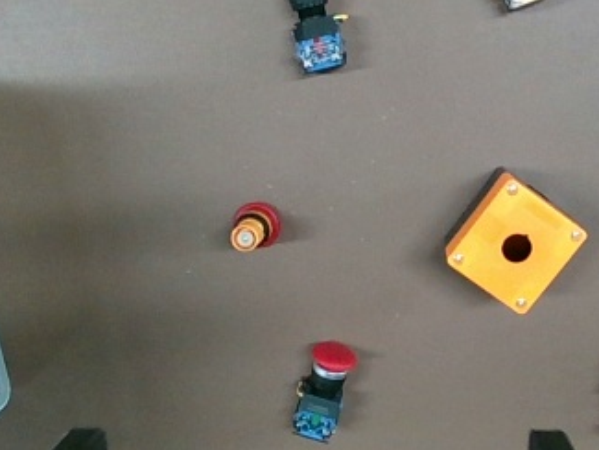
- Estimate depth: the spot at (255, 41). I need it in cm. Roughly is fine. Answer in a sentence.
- The camera sees the spot at (255, 41) at a depth of 56 cm.
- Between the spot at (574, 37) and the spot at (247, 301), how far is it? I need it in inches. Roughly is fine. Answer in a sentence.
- In the real scene, the spot at (247, 301) and the spot at (574, 37) are separated by 13 in, point to point.
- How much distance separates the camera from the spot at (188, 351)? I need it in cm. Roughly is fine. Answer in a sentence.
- From the viewpoint of this photo, the spot at (188, 351) is 63 cm away.
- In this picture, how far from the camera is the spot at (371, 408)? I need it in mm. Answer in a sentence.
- The estimated depth of the spot at (371, 408) from the camera is 619 mm.
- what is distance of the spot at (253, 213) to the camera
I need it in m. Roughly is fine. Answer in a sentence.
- The range from the camera to the spot at (253, 213) is 0.58 m.
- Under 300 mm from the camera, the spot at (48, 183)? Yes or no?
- No.
